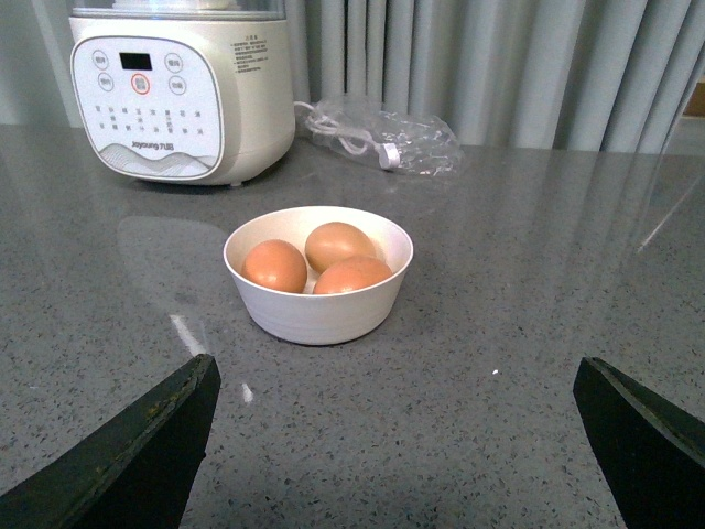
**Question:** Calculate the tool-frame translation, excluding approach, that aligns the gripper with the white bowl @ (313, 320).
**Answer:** Left: 3 centimeters, down: 8 centimeters.

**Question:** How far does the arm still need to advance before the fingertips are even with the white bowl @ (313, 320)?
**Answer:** 12 centimeters.

